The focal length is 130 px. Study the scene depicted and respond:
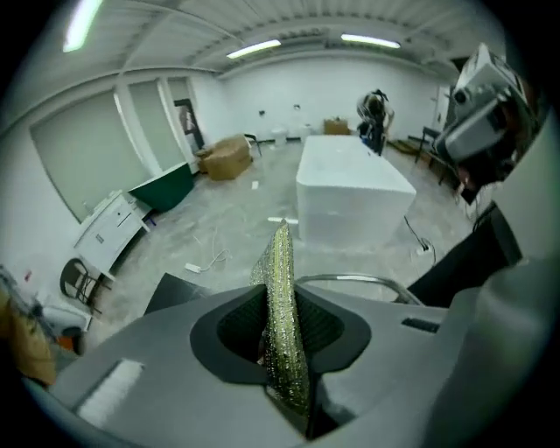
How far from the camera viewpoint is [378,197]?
0.663 meters

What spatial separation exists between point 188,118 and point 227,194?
2.987 meters

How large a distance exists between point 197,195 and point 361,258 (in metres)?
2.539

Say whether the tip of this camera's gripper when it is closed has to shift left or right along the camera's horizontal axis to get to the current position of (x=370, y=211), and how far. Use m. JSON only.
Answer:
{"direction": "right", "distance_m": 0.581}

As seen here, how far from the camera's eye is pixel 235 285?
36.53 inches

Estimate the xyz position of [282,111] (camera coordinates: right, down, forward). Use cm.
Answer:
(12.5, -343.7, 344.2)

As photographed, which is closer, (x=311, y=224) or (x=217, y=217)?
(x=311, y=224)

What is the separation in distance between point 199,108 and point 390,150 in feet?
16.632

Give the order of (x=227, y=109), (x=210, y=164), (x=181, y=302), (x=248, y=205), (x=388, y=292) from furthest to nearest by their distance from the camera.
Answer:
(x=227, y=109), (x=210, y=164), (x=248, y=205), (x=388, y=292), (x=181, y=302)

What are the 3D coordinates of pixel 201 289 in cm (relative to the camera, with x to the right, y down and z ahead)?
(-13.2, 11.8, 19.4)

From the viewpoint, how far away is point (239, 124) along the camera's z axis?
3.878 meters

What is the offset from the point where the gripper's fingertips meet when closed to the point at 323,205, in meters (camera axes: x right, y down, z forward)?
(0.276, -0.153, 0.693)

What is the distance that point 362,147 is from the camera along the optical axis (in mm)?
1252

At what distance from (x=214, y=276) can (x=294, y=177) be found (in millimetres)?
1727

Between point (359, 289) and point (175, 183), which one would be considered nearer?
point (359, 289)

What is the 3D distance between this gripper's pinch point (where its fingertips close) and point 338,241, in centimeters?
101.7

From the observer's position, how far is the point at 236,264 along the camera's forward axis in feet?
3.478

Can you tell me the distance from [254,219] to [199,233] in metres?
0.673

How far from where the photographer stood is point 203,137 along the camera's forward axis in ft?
10.209

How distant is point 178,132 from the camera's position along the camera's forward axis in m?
2.268

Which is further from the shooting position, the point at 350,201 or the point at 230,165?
the point at 230,165

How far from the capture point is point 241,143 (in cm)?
234.1

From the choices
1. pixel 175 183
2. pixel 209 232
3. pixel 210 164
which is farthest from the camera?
pixel 210 164

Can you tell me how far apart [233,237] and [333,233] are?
940mm

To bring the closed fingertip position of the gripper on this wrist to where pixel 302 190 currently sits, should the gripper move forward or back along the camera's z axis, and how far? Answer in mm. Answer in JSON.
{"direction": "forward", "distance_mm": 674}

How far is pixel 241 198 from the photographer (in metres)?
1.793

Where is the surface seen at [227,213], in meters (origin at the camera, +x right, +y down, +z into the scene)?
(-0.627, -0.088, 1.586)
